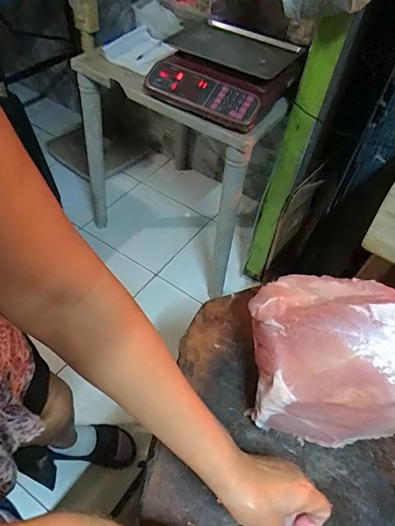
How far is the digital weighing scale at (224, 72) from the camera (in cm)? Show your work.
Edges: (166, 41), (299, 79)
True size ≈ 37.3 cm
Size in the image = √((299 − 166)² + (79 − 41)²) = 138 px
Focal length ≈ 410 px
Distance = focal length × true size ÷ size in the image = 410 × 37.3 ÷ 138 = 110.8 cm
